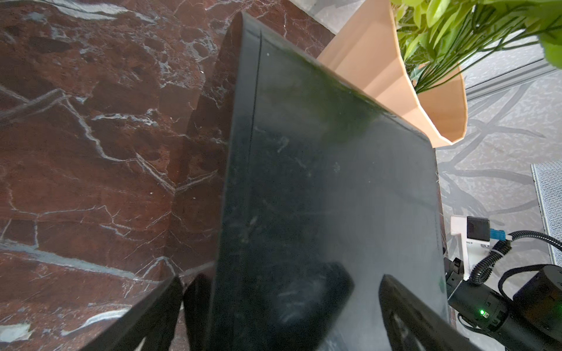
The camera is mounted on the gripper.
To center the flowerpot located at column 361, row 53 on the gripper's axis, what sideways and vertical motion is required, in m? 0.086 metres to the right, then 0.101 metres up
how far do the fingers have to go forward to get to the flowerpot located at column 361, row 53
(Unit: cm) 17.4 centimetres
